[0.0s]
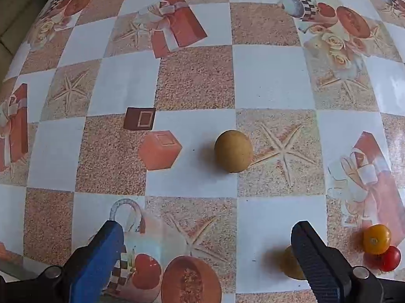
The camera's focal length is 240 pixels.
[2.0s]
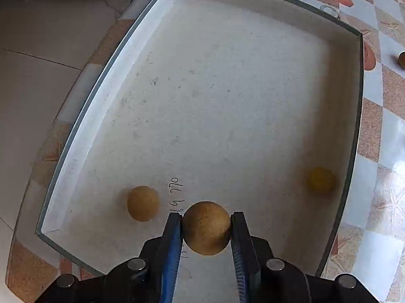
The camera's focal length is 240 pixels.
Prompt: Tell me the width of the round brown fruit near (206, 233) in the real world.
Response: 2.1 centimeters

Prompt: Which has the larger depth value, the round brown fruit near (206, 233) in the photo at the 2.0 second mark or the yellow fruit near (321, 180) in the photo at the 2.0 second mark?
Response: the yellow fruit

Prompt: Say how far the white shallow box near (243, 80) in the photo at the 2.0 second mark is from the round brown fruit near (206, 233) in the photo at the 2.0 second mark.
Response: 14.9 centimeters

